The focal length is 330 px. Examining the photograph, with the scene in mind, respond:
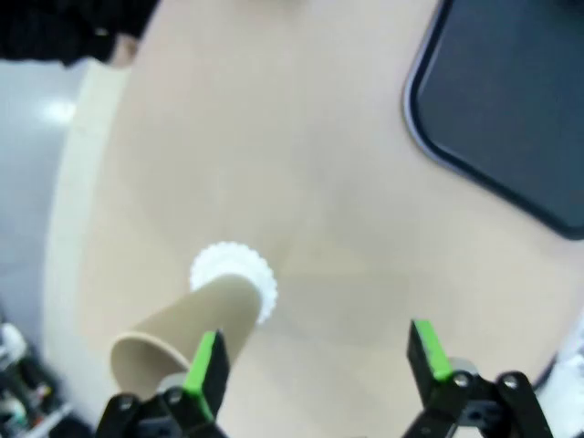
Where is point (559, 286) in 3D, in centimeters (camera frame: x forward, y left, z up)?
(27.3, -29.2, -6.8)

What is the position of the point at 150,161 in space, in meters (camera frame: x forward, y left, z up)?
(0.347, 0.157, 0.070)

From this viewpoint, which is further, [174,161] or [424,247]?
[174,161]

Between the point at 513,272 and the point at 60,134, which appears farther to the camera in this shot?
the point at 60,134

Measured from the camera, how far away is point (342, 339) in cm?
33.8

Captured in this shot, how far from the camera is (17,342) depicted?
1.826 meters

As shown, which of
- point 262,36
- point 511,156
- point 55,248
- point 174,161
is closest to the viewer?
point 511,156

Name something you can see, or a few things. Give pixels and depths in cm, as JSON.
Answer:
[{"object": "tan cup", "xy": [183, 323], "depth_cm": 21.8}]

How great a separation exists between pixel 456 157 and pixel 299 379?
291 mm

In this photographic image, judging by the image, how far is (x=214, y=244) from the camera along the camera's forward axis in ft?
1.140

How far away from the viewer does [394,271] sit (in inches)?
12.28

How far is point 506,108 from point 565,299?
21.9 centimetres

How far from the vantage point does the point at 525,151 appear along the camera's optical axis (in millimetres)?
259

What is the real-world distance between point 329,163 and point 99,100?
150.3 cm

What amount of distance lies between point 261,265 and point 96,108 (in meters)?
1.489

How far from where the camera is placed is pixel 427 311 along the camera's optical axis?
312 mm

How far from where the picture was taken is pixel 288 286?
1.110 ft

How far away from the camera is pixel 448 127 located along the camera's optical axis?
0.273 metres
